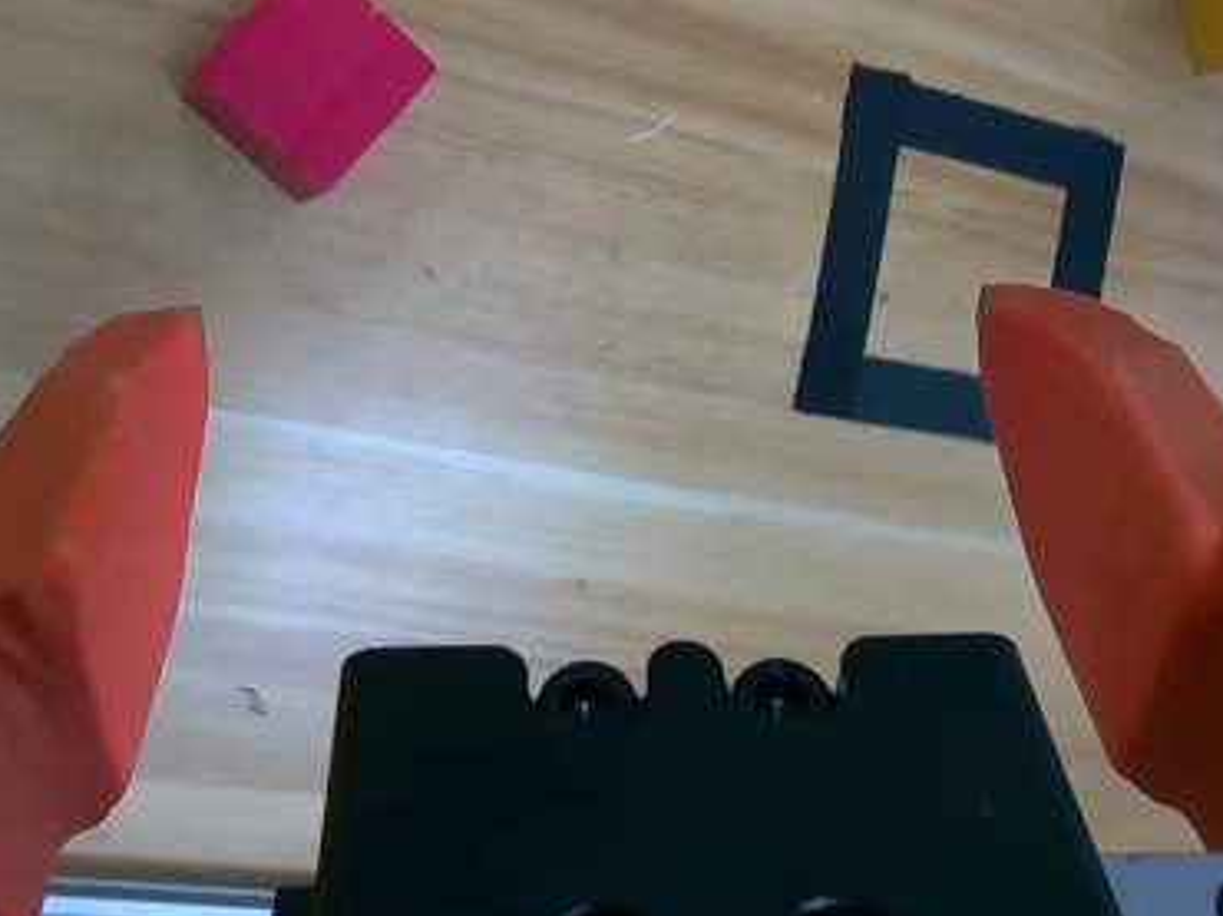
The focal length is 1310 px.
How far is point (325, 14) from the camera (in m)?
0.292
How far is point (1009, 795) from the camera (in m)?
0.070
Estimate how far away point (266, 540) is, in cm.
32.7
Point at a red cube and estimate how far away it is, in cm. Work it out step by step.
Pixel: (315, 71)
Endpoints: (242, 17), (376, 139)
Apparent size = √((376 - 242)² + (139 - 17)²) = 181 px
True size ≈ 4.0 cm
Distance from the camera = focal length · true size / apparent size = 1310 · 4.0 / 181 = 29.0 cm
